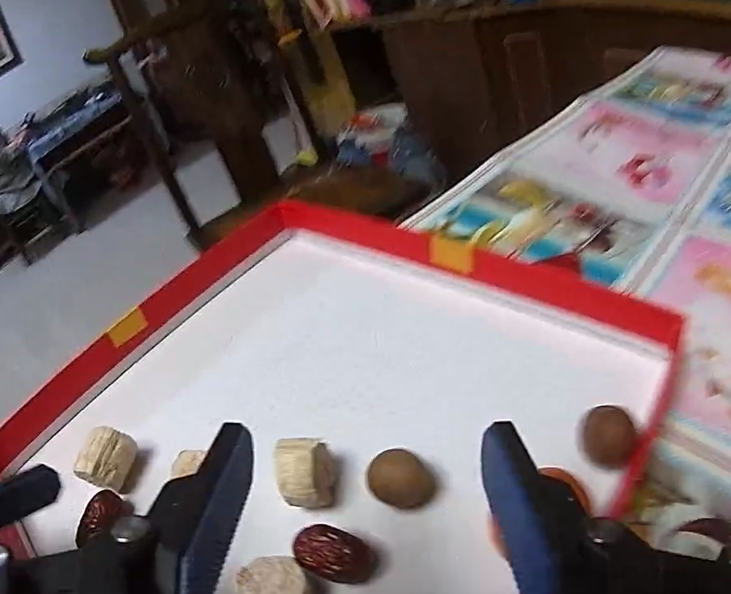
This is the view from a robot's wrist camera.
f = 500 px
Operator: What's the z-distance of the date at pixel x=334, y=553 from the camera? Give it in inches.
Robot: 5.9 in.
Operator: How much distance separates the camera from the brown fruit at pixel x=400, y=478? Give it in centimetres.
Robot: 16.5 cm.
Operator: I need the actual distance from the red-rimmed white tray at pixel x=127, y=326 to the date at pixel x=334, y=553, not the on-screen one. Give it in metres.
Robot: 0.185 m.
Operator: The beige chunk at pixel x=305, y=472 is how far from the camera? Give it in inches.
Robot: 6.5 in.
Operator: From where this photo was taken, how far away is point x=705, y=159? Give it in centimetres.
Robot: 30.6 cm.
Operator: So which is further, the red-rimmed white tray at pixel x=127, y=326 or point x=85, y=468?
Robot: The red-rimmed white tray at pixel x=127, y=326.
